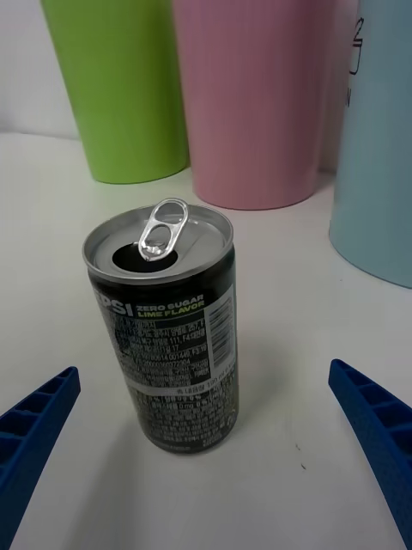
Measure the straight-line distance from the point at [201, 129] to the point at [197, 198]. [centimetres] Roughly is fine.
I get 8 cm.
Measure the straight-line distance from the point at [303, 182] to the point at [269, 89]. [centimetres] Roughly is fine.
I get 10 cm.
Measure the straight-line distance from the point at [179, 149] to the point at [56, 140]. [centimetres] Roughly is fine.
I get 41 cm.
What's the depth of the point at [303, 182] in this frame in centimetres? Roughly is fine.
36 cm, roughly.
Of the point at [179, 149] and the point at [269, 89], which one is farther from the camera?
the point at [179, 149]
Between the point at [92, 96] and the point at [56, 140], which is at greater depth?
The point at [56, 140].
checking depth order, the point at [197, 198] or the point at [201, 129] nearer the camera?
The point at [201, 129] is nearer.
